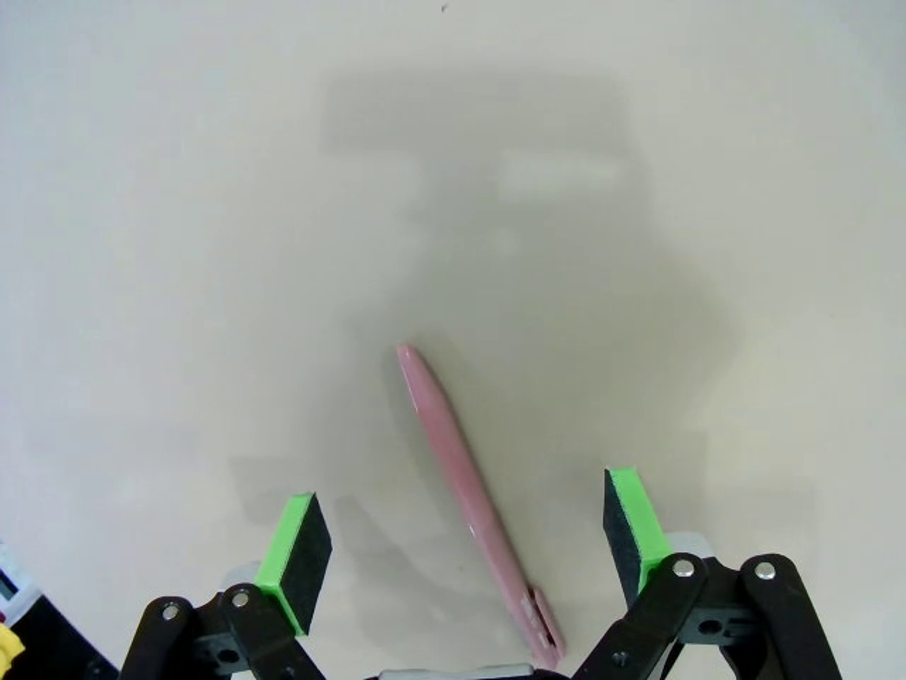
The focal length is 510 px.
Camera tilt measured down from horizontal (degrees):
72 deg
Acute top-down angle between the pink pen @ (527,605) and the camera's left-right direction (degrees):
68 deg
